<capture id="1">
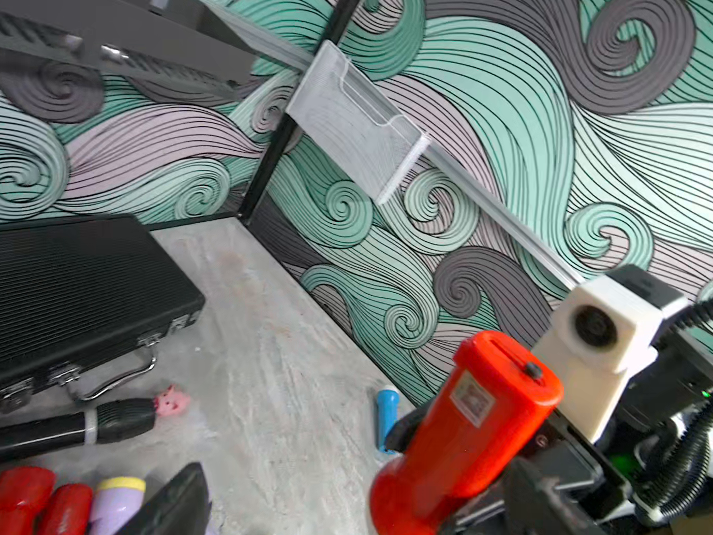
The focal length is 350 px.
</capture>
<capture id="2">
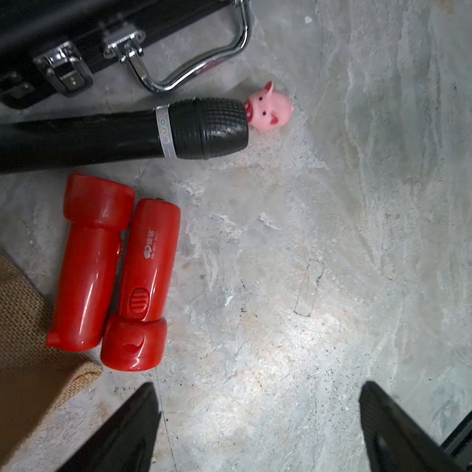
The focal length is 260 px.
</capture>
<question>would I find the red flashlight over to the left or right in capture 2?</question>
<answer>left</answer>
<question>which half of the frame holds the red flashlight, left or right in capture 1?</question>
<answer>right</answer>
